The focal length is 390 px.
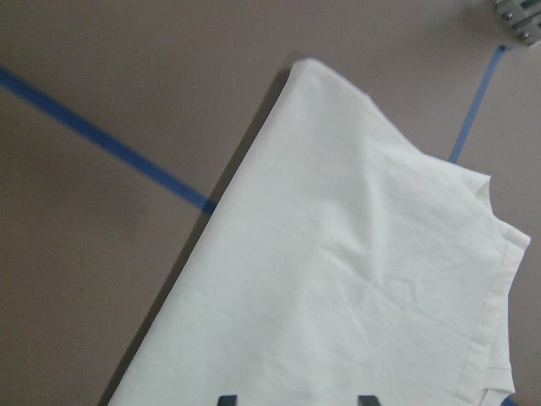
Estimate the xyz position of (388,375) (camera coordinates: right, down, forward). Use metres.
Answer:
(0.099, 0.143, 0.330)

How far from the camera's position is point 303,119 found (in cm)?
32.4

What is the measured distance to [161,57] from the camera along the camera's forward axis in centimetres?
28.2

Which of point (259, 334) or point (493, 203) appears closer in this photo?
point (259, 334)

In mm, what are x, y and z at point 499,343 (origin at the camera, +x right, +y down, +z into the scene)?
(231, 140, 397)

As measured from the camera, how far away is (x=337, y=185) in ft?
1.089

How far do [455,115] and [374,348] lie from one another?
0.248 meters

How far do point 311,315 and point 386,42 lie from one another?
0.863ft

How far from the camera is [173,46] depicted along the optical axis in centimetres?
28.7

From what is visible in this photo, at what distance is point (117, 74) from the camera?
26.8cm

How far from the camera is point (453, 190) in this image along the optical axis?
39.1cm

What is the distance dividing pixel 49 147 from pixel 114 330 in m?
0.122

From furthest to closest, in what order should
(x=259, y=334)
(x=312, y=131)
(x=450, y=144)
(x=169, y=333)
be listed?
(x=450, y=144)
(x=312, y=131)
(x=259, y=334)
(x=169, y=333)

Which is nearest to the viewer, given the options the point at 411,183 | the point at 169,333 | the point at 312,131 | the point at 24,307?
the point at 24,307

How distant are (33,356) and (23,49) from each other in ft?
0.615

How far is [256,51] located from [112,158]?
142 millimetres

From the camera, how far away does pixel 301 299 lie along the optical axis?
11.99 inches

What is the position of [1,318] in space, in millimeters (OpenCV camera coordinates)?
(-155, 65, 225)

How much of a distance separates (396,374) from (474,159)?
0.232m

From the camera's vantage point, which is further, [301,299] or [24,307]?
[301,299]

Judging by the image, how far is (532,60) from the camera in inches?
18.55

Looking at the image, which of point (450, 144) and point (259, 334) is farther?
point (450, 144)

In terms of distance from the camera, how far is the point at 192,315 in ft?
0.883
